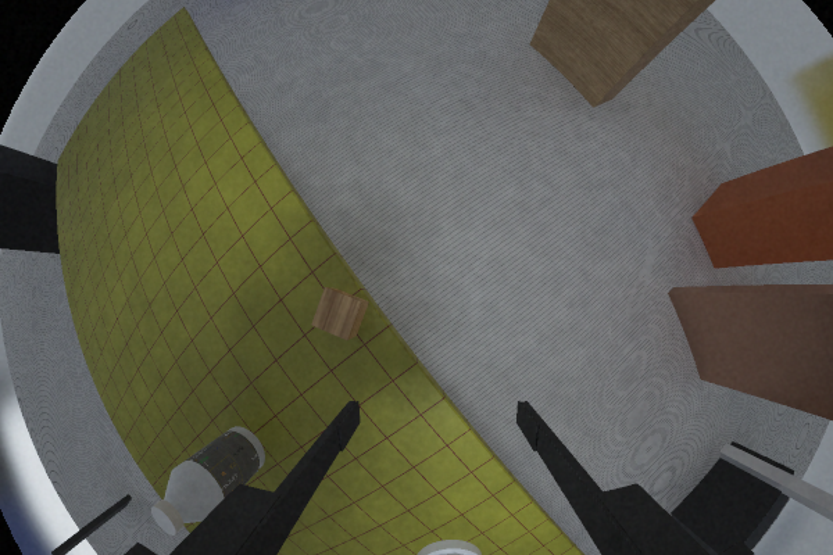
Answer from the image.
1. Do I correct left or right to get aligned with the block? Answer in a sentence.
I'm going with left.
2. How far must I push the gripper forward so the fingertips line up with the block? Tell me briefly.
Approximately 0.114 meters.
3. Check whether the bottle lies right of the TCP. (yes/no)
no
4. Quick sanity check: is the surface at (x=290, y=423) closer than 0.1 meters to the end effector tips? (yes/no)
no
